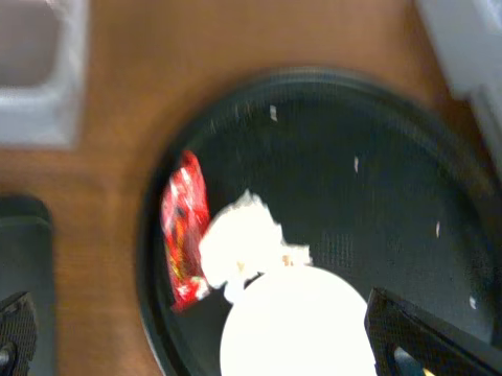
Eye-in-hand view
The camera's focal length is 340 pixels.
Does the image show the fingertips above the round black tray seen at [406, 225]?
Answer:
No.
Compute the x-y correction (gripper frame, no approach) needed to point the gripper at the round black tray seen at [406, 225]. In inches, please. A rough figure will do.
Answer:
The alignment correction needed for the round black tray seen at [406, 225] in the gripper's own frame is 8 inches right and 4 inches down.
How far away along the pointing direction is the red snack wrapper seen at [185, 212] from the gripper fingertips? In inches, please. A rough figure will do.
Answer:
The red snack wrapper seen at [185, 212] is 6 inches ahead.
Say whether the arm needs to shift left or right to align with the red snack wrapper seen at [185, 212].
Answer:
Left!
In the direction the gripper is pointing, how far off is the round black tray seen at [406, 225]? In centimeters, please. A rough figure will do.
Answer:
21 centimeters more.
